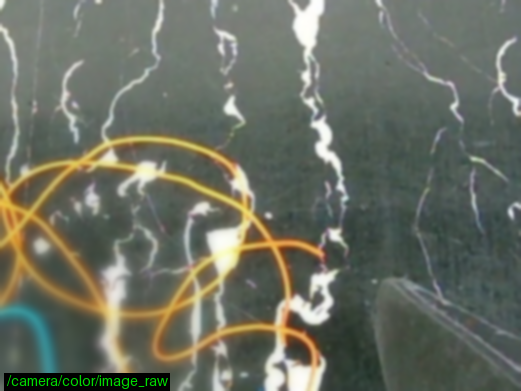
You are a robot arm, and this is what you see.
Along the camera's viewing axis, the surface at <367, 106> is 317 millimetres out.
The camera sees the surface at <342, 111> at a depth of 317 millimetres.
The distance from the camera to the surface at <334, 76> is 321 millimetres.
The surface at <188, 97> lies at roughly 323 millimetres from the camera.
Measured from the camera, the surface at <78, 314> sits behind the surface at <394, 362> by 159 millimetres.
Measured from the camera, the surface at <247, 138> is 316 millimetres away.
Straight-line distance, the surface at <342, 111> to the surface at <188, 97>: 67 millimetres.
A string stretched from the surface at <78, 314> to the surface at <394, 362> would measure 190 millimetres.
